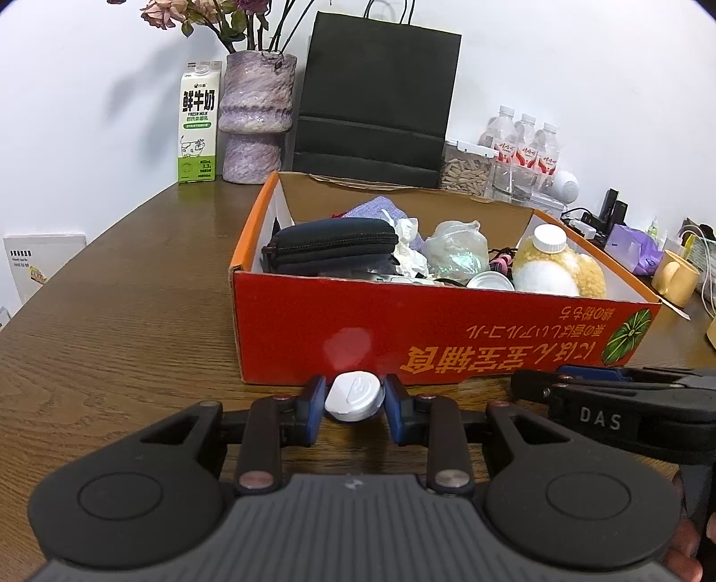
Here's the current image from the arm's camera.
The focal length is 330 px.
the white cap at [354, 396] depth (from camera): 14.8 centimeters
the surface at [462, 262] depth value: 27.2 centimeters
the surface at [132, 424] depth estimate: 14.0 centimeters
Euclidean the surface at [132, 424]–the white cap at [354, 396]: 12.1 centimeters
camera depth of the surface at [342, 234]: 17.2 centimeters
